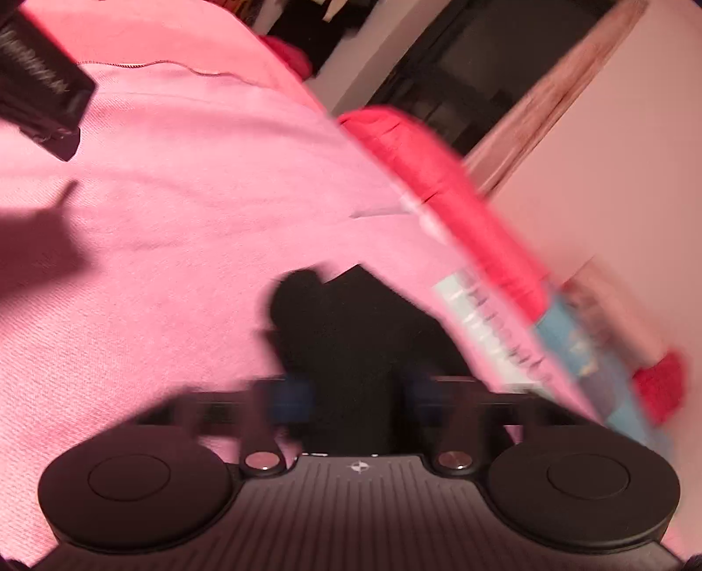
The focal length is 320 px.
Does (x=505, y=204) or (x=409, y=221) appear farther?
(x=505, y=204)

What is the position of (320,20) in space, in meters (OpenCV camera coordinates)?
(-0.217, -1.447, 1.353)

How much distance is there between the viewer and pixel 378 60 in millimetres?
1492

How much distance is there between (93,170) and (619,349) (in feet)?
4.406

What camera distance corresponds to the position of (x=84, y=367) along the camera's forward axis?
78 millimetres

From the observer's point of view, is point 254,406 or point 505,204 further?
point 505,204

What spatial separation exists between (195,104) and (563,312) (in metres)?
0.925

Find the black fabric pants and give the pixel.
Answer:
(351, 334)

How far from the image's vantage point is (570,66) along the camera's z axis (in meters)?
0.974

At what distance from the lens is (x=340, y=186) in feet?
0.955

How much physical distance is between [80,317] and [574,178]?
1.518m

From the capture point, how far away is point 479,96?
1.437 meters

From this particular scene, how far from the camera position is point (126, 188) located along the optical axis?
0.463 feet

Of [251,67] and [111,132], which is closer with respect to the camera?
[111,132]

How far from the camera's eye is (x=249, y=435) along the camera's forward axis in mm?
64

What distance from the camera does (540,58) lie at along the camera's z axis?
4.031 ft

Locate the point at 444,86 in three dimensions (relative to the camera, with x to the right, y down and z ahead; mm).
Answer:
(466, -1096, 1524)

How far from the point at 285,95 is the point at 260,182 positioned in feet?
0.634
